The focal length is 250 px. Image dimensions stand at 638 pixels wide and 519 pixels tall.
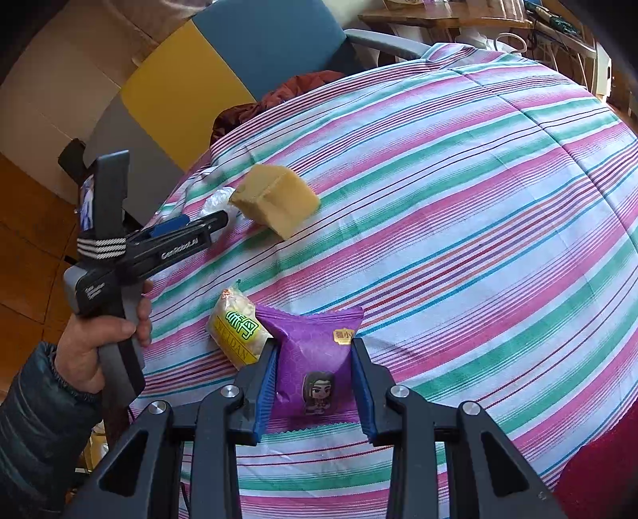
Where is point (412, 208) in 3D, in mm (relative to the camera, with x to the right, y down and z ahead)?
(80, -57, 181)

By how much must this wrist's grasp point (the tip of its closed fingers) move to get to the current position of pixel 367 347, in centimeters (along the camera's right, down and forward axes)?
(3.5, 1.0, 2.9)

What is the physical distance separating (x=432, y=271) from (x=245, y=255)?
17.9 cm

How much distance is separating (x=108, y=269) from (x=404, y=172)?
0.25 m

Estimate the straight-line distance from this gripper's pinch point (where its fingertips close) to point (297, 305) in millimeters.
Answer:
70

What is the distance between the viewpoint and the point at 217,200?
249 millimetres

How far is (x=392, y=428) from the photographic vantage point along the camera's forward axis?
0.06m

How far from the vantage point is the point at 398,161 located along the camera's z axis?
0.670ft

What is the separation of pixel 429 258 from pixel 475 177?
0.09 metres

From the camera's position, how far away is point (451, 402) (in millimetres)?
118

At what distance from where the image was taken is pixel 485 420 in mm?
55

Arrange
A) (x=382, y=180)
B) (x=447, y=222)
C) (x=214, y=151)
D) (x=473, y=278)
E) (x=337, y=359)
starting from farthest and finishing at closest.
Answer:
1. (x=214, y=151)
2. (x=382, y=180)
3. (x=447, y=222)
4. (x=473, y=278)
5. (x=337, y=359)

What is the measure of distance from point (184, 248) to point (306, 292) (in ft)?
0.35

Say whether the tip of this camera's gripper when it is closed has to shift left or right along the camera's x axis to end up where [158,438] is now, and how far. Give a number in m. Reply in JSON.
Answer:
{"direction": "left", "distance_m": 0.046}

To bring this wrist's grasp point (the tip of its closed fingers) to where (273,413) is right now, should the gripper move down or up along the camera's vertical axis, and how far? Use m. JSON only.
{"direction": "down", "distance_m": 0.027}

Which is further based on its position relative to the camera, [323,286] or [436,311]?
[323,286]

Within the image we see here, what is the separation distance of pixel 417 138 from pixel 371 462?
0.28m

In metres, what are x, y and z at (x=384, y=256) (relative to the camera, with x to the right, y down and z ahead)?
(0.053, -0.017, 0.178)

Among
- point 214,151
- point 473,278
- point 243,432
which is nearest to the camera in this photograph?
point 243,432

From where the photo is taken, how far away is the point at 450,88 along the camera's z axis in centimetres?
21.0

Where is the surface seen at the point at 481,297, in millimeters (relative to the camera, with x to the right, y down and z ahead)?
(111, 12, 134)

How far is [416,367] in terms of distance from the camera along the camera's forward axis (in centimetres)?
13.8

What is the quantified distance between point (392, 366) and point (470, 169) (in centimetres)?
17.7

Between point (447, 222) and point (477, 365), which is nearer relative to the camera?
point (477, 365)

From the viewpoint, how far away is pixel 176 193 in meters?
0.37

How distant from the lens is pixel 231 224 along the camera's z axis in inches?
10.87
